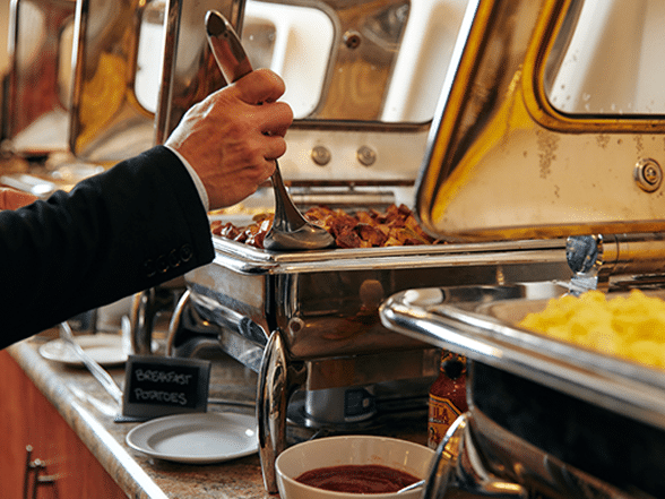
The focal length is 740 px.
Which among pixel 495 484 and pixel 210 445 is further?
pixel 210 445

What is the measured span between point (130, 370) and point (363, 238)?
0.49 m

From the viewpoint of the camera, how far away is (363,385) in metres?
1.07

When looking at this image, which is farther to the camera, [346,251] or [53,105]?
[53,105]

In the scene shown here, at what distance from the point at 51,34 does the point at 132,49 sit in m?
1.69

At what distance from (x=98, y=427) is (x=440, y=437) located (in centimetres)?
67

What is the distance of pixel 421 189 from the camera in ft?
2.39

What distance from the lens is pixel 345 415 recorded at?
122 cm

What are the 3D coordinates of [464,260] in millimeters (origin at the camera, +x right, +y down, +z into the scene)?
(176, 15, 984)

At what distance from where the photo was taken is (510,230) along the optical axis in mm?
751

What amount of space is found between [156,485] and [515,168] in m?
0.66

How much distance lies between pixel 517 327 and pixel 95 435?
0.99m

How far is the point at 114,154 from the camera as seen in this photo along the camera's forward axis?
2288mm

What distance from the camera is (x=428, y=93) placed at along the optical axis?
182cm

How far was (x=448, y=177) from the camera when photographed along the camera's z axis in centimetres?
73

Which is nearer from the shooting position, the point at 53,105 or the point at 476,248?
the point at 476,248

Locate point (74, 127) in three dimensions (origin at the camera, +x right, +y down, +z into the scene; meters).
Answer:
(-0.80, -0.38, 2.29)

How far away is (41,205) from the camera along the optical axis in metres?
0.78

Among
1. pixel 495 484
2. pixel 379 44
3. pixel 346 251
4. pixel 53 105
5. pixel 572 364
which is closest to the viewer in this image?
pixel 572 364

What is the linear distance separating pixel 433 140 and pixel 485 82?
80 mm

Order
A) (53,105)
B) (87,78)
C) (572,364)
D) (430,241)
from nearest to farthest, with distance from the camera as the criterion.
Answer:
(572,364), (430,241), (87,78), (53,105)

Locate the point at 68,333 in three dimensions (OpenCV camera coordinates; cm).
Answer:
(-67, 21, 186)

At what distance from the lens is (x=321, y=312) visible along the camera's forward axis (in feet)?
3.11
